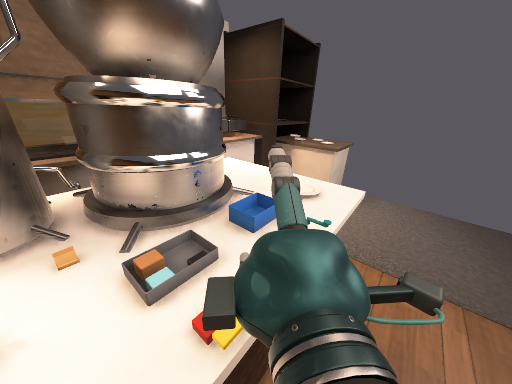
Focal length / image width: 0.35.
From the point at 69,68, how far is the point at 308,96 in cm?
333.0

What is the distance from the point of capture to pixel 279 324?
0.110m

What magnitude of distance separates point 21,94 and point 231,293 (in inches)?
144.39

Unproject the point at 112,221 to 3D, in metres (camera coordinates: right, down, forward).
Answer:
(-0.533, 0.110, 0.723)

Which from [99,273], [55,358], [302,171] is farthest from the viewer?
[302,171]

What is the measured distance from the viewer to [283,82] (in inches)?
105.50

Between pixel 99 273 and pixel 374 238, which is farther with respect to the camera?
pixel 374 238

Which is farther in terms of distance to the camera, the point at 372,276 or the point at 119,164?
the point at 372,276

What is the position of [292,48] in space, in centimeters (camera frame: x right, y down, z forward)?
(55.9, -219.8, 297.8)

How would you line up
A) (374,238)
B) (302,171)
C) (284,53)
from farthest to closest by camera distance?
(284,53)
(302,171)
(374,238)

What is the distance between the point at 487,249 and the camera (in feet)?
6.782

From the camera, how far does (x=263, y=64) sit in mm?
2418

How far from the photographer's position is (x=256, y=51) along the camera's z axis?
7.964 feet

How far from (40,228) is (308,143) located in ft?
9.045

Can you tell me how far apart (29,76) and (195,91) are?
9.992ft

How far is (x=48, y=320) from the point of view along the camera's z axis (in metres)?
0.429

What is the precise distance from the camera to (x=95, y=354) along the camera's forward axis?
37.5 centimetres

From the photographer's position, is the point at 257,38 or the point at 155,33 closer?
the point at 155,33

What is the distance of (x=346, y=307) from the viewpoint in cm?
11.1

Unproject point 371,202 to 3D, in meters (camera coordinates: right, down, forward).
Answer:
(1.808, 0.164, 3.044)

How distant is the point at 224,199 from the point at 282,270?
821 millimetres

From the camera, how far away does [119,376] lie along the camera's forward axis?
1.134ft

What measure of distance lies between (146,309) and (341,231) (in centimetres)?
222.4
